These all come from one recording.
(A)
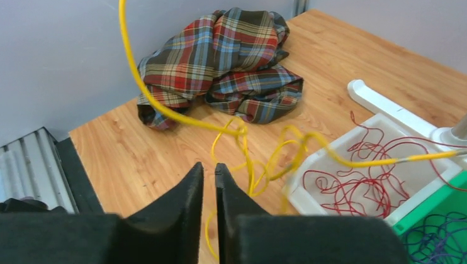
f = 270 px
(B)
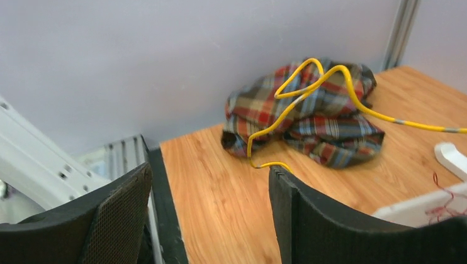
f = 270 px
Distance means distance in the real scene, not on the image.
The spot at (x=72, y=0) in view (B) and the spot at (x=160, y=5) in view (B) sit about 15.2 centimeters from each other.
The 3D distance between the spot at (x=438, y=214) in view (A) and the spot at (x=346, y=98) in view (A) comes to 26.1 centimeters.
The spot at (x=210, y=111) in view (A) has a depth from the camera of 53.8 centimeters.
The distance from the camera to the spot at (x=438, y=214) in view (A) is 34.6 centimeters.
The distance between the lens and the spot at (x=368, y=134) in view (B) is 52.5 centimeters.
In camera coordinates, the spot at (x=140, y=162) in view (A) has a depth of 46.9 centimeters.
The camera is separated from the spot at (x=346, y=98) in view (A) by 54.0 centimeters.
